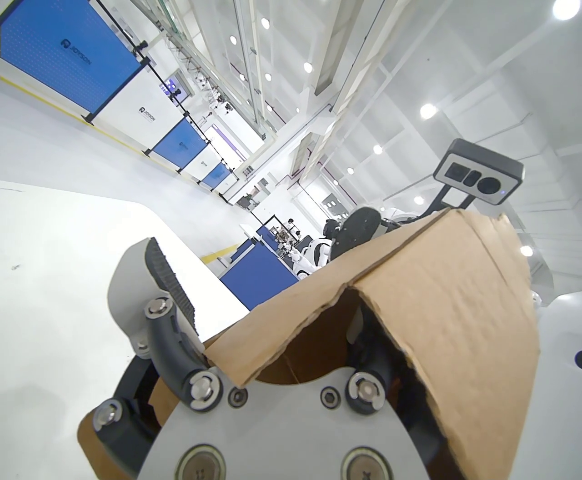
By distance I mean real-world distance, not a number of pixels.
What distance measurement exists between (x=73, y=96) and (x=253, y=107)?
478.0 centimetres

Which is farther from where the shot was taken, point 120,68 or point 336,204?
point 336,204

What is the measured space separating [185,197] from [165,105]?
1.49m

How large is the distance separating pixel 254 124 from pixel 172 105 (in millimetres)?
3190

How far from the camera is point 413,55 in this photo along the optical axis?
304.0cm

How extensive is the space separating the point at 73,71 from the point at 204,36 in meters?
5.01

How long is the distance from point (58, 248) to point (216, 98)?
23.348ft

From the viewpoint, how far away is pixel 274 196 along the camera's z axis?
633.9 centimetres

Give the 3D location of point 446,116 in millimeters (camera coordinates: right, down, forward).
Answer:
(2657, -2108, 3371)

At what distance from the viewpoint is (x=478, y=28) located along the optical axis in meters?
2.19

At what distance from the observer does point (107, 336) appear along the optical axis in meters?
0.25

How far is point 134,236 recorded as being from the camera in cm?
45.0

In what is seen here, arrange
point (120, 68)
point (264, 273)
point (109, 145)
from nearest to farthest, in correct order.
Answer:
1. point (264, 273)
2. point (120, 68)
3. point (109, 145)

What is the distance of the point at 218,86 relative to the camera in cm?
584.4

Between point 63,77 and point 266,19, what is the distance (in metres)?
3.98

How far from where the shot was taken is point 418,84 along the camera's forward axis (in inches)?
130.54

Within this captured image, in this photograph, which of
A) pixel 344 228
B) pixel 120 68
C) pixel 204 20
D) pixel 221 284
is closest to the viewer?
pixel 344 228

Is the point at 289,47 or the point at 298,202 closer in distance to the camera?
the point at 289,47

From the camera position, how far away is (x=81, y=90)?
2245 mm

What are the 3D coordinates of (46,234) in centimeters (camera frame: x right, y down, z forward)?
(-31.9, -1.5, 27.2)

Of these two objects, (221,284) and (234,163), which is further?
(234,163)

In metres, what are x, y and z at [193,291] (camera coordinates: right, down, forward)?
(-0.202, 0.102, 0.486)

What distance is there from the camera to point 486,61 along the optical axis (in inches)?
93.97
